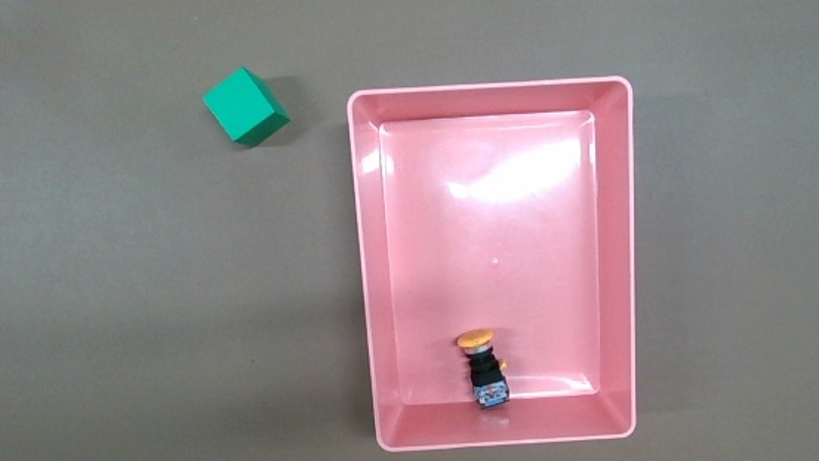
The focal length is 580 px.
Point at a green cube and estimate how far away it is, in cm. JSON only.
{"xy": [245, 105], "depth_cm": 52.3}
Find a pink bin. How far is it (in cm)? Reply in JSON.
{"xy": [495, 187], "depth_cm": 58.7}
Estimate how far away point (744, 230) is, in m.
0.597
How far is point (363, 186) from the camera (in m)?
0.509
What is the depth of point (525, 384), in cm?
62.7
